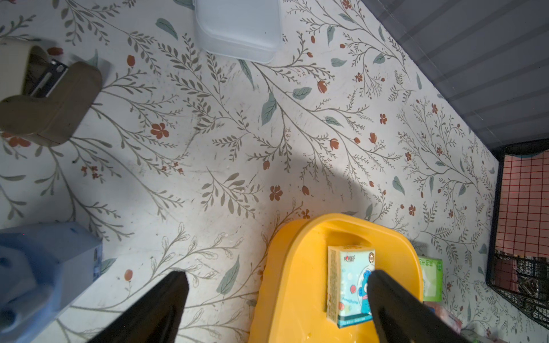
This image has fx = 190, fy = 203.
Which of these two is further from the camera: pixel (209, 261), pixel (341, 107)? pixel (341, 107)
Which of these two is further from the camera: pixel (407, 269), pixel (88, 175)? pixel (407, 269)
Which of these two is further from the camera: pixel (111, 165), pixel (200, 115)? pixel (200, 115)
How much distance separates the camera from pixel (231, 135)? roughly 19.9cm
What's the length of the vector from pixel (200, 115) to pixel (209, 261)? roughly 13.0cm
